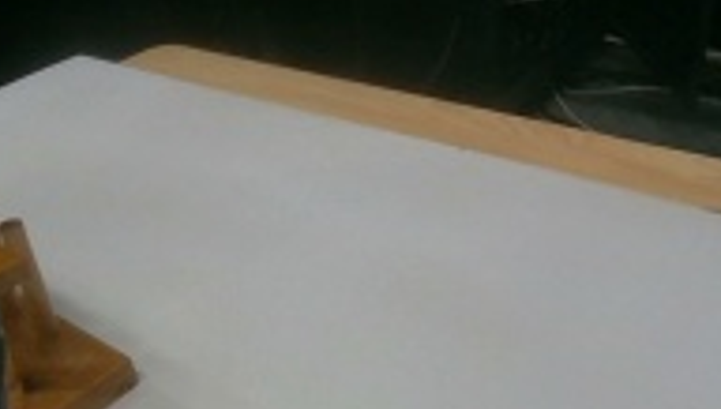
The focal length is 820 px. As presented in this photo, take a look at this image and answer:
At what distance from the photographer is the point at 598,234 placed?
0.427 meters

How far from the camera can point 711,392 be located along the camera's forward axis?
1.058 feet

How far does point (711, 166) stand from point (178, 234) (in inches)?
12.88

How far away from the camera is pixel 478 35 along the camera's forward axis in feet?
5.679

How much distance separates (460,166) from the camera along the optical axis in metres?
0.500

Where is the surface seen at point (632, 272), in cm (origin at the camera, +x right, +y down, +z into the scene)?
(13.0, 3.3, 39.7)

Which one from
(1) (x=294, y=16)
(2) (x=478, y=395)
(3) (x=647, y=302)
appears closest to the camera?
(2) (x=478, y=395)

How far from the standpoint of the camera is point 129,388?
0.345m

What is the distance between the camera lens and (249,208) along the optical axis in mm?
477

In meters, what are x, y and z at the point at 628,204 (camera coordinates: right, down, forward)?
(0.144, 0.001, 0.449)

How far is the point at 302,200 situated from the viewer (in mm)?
481

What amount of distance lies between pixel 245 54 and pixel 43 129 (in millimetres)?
1267

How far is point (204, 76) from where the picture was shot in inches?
28.09

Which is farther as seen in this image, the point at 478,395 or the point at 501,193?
the point at 501,193

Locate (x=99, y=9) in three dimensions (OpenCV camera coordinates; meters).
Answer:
(-0.482, -0.358, 1.519)

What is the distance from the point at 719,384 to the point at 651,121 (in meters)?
1.710

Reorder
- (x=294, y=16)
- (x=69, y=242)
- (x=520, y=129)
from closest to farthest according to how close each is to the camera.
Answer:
(x=69, y=242)
(x=520, y=129)
(x=294, y=16)

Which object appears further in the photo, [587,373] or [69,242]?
[69,242]

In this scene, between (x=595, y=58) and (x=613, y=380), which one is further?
(x=595, y=58)

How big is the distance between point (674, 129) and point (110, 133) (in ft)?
5.214

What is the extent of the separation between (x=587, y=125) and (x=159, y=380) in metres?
1.725

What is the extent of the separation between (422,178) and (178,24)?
1.351 metres

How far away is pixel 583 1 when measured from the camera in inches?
83.29
